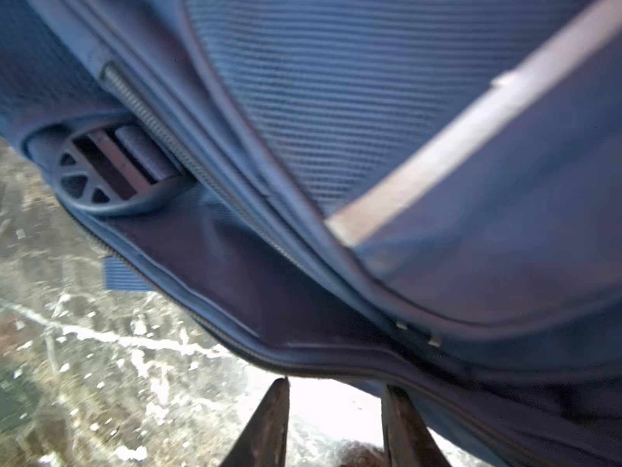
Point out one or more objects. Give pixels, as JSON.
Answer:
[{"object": "zip", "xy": [156, 125]}]

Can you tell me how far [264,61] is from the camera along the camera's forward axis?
7.1 centimetres

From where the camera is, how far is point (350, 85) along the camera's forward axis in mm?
68

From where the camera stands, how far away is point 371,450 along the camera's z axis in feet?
0.461

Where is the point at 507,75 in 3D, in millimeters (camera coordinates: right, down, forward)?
(46, -35, 59)

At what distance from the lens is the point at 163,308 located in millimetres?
201

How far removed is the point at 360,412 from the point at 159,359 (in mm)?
151

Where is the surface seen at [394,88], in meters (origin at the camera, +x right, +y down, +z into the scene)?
(0.021, -0.034, 0.065)

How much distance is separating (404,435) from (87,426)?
28.7 cm

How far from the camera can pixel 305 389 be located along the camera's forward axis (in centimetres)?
15.7

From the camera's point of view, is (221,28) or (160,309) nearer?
(221,28)

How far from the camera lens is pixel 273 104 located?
73 millimetres

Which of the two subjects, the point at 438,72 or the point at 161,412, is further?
the point at 161,412

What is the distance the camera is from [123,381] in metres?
0.216

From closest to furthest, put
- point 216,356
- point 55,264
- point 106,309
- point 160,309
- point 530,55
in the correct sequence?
point 530,55 → point 216,356 → point 160,309 → point 106,309 → point 55,264

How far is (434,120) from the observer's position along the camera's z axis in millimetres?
64

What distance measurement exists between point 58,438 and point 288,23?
354mm

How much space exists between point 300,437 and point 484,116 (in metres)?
0.178
